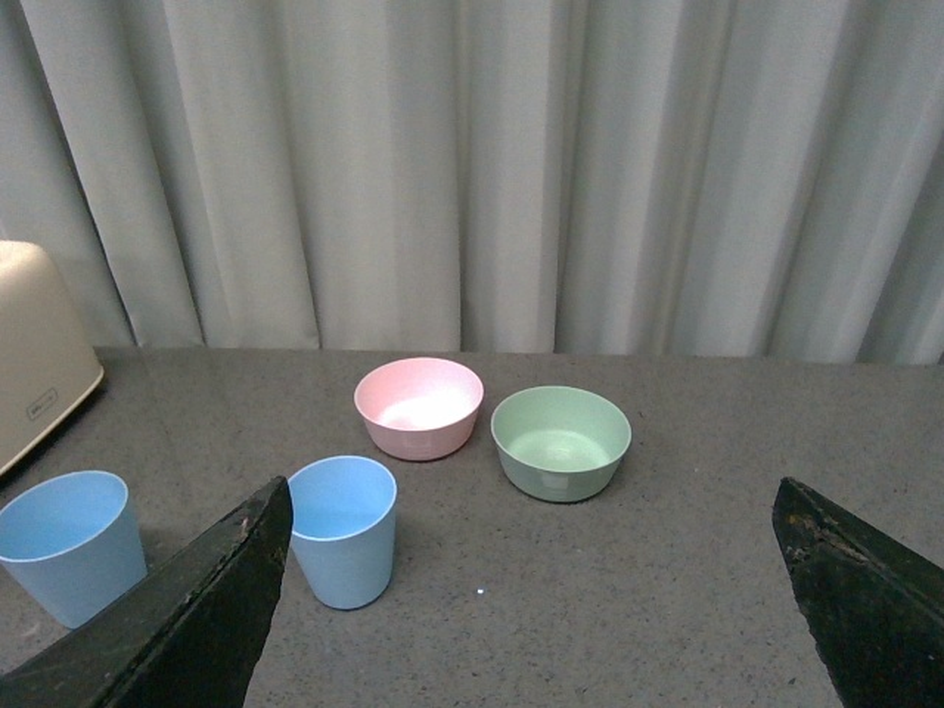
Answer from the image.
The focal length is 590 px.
Q1. Suppose the robot wants the cream plastic toaster @ (50, 368) dead centre in its view. Should it rotate the camera left or right?
A1. left

Q2. Compared with the spot now at the image centre, does the cream plastic toaster @ (50, 368) slip out of the picture earlier or later when the camera turns left?
A2. later

